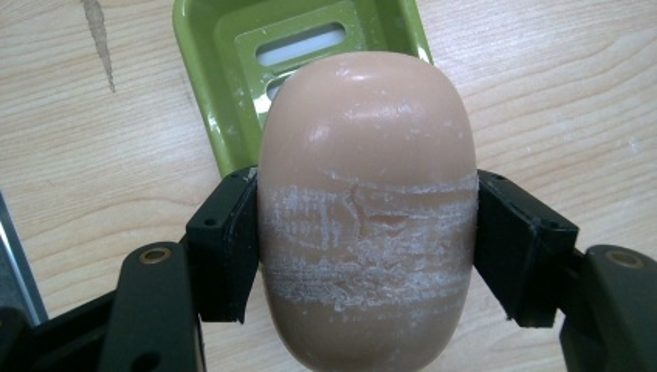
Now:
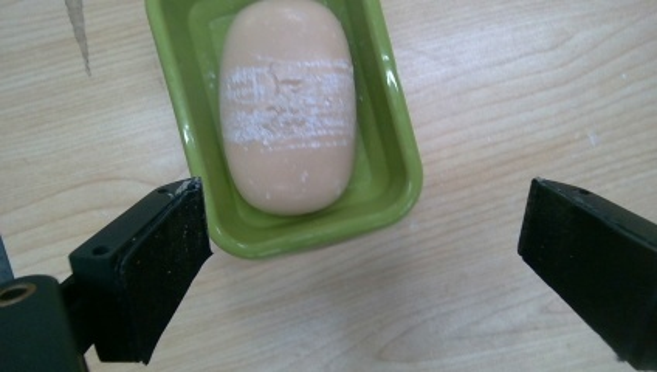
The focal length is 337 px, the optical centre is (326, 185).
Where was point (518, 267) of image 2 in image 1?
hidden
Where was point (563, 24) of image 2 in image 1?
[604, 28]
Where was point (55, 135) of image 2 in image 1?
[79, 155]
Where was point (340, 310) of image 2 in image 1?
hidden
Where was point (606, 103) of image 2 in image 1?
[648, 109]
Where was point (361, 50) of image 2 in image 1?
hidden
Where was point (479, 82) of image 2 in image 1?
[518, 91]
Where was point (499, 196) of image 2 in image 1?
hidden
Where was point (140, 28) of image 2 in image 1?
[165, 41]
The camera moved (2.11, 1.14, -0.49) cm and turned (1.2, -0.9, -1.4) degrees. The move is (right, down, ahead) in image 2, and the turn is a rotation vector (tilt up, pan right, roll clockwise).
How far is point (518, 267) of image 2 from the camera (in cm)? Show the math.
Match in image 1: hidden, so can't triangulate
Depth by eye ~ 17.2 cm
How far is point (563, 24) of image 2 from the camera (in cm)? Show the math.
Match in image 1: (604, 28)
Lens distortion: small
With the camera's turn undone = (604, 28) rotated by (-1.2, 0.9, 1.4) degrees = (614, 41)
Shift in x = 614 - 563 = 51 px
Pixels from centre = 614 - 326 = 288 px
Depth = (focal length * move right - pixels from centre * move ahead) / shift = (337 * 2.11 - 288 * (-0.49)) / 51 = (711.07 - (-141.12)) / 51 = 852.19 / 51 = 16.7 cm
